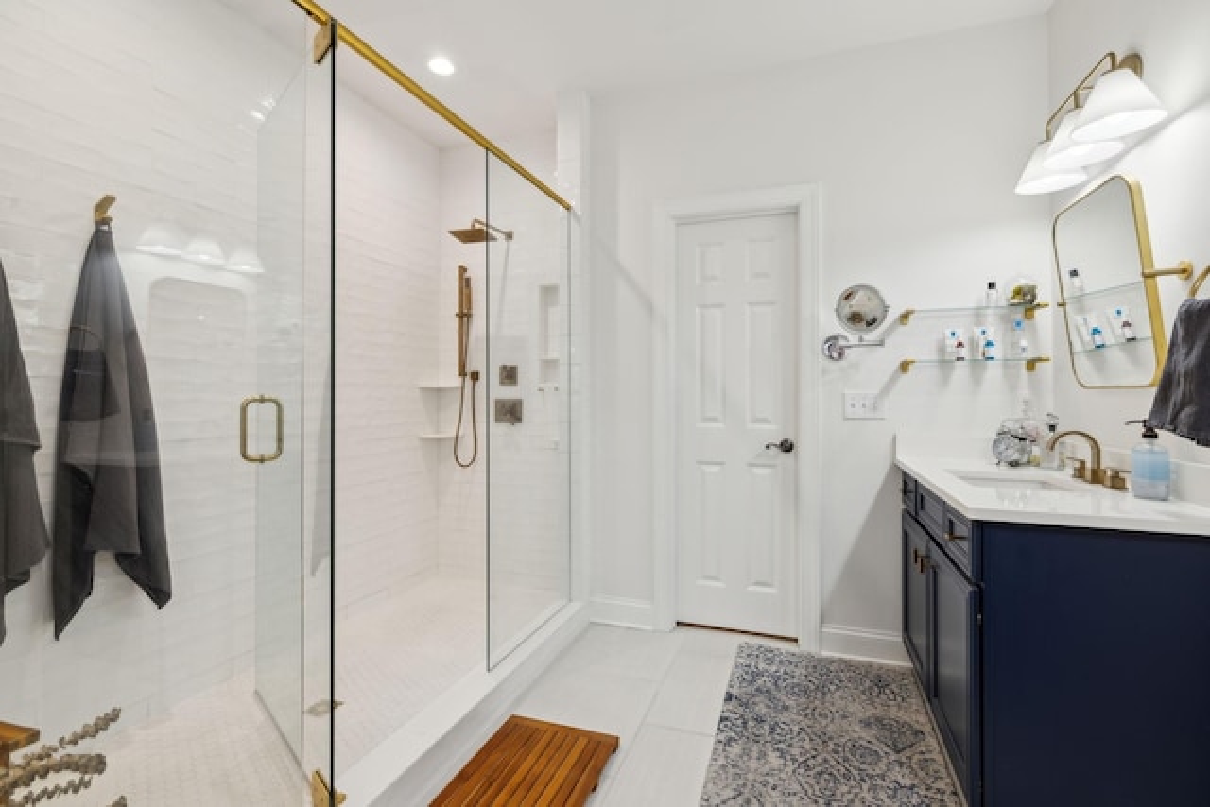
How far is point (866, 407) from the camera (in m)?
2.605
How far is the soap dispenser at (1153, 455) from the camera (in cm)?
158.6
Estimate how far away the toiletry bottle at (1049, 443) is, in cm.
227.5
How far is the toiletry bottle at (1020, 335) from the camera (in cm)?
240.0
